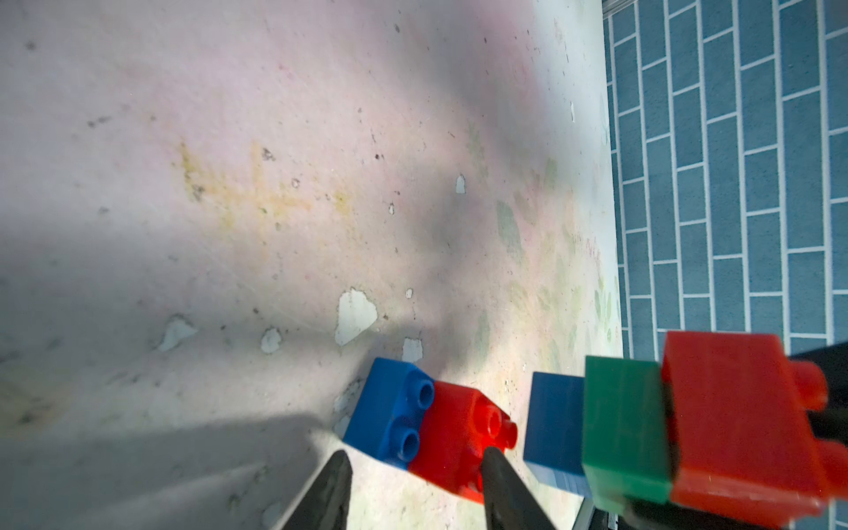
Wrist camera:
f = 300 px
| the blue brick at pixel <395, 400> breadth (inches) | 1 |
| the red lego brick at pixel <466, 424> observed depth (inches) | 4 |
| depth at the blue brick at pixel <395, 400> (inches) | 4 |
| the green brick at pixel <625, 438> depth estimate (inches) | 3 |
